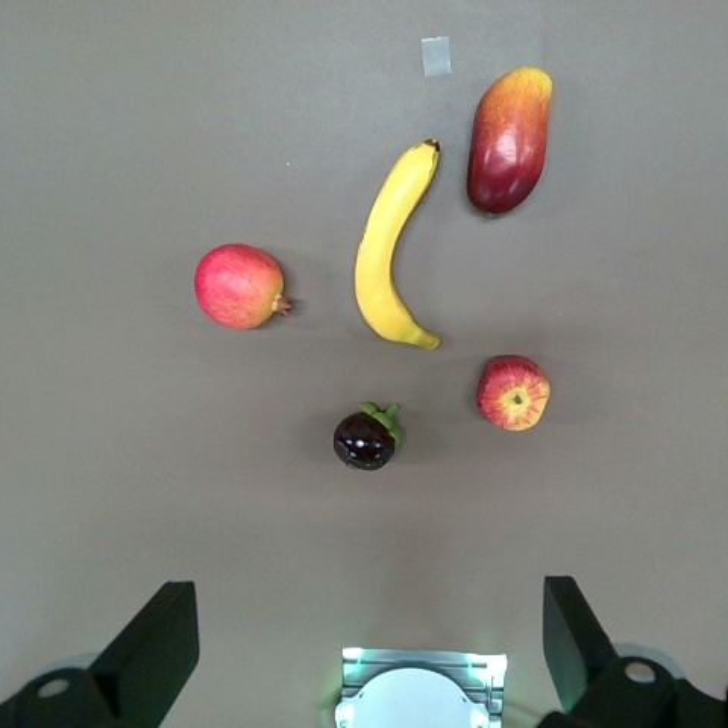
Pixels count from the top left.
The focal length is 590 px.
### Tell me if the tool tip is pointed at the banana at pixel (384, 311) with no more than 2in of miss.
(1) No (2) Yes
(1)

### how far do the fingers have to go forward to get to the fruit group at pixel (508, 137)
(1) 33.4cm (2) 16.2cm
(1)

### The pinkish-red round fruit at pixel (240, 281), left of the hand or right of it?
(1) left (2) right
(1)

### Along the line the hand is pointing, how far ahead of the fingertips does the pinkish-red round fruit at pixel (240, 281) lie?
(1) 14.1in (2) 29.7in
(1)

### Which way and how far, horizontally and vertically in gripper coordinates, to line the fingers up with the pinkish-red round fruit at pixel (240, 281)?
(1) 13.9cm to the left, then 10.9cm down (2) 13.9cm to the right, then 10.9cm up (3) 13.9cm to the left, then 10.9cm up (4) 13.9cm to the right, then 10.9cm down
(3)

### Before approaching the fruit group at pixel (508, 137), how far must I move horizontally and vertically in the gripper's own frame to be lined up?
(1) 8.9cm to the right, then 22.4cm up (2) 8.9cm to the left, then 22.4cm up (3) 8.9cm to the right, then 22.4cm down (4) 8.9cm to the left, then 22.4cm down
(1)

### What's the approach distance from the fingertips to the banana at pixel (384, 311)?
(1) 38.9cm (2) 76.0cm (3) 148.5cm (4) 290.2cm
(1)

